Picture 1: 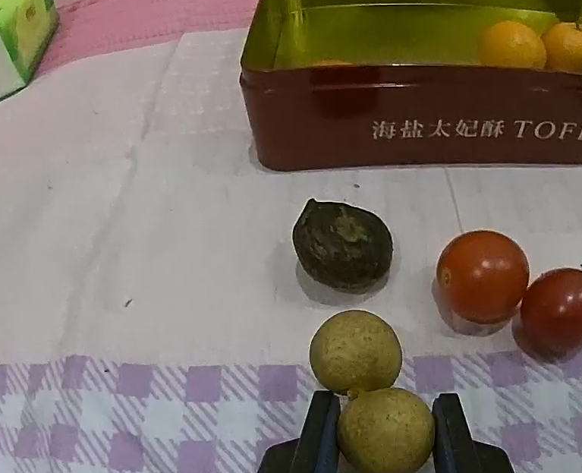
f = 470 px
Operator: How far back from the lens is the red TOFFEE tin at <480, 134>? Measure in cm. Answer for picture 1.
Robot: 18.1 centimeters
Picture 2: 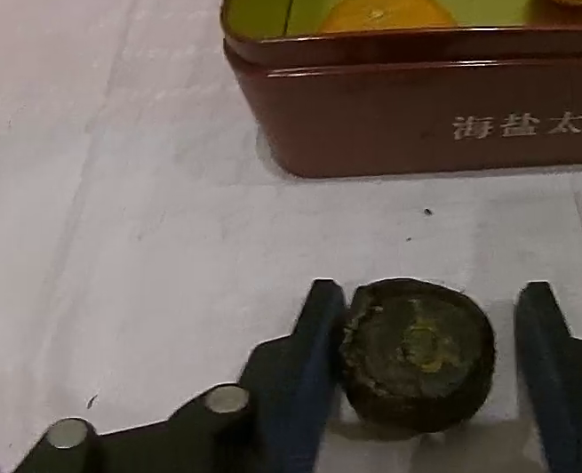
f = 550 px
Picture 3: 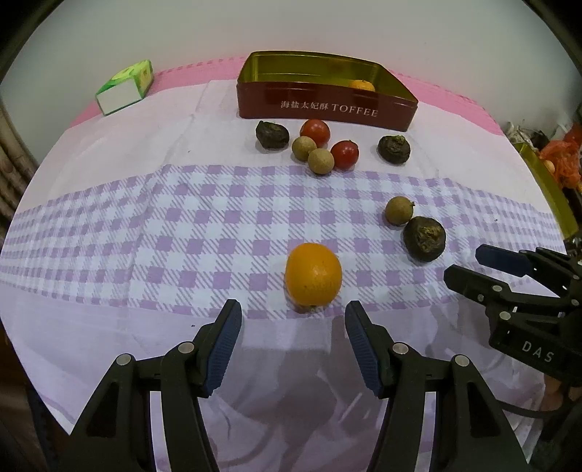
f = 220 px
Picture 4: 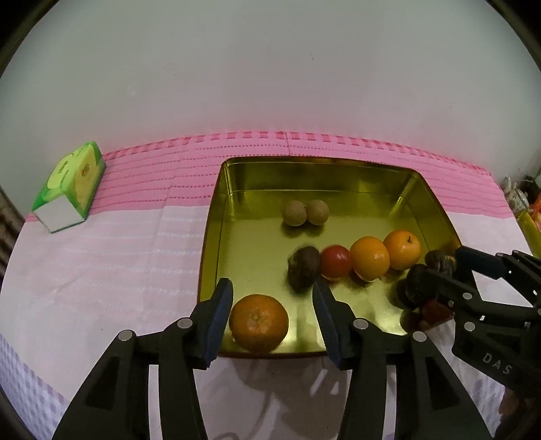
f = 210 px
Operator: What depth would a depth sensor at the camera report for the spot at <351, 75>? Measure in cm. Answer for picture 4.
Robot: 23.1 centimeters
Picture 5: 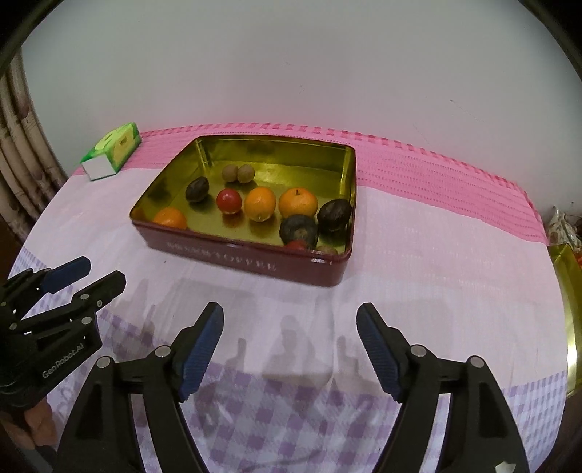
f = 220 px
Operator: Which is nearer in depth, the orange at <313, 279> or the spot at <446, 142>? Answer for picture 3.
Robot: The orange at <313, 279>
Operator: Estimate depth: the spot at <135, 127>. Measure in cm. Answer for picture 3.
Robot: 23.4 centimeters
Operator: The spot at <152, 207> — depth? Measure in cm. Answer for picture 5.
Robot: 23.7 centimeters
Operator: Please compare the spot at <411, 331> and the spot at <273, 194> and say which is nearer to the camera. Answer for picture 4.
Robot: The spot at <411, 331>
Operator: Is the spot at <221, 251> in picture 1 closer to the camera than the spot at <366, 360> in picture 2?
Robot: No
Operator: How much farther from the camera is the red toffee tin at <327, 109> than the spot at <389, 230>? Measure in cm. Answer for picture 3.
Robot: 5.5 centimeters
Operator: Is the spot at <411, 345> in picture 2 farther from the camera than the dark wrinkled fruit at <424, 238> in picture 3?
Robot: No
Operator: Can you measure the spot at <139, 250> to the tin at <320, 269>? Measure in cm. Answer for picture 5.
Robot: 21.6 centimeters
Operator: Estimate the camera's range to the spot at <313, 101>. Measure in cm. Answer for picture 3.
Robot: 21.9 centimeters
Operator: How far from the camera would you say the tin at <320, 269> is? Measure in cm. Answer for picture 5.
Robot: 18.1 centimeters
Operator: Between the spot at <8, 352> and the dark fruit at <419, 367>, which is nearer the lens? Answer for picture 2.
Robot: The dark fruit at <419, 367>
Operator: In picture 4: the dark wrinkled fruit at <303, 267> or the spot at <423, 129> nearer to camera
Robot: The dark wrinkled fruit at <303, 267>
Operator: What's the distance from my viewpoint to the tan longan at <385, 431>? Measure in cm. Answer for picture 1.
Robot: 9.8 centimeters
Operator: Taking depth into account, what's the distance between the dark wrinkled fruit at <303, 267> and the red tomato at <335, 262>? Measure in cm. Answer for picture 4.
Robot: 2.6 centimeters
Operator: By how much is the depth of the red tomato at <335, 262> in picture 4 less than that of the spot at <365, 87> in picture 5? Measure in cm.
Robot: 13.5 centimeters
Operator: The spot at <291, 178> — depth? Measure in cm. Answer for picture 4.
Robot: 22.1 centimeters
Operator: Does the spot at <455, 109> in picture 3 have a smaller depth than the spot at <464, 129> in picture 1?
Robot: No
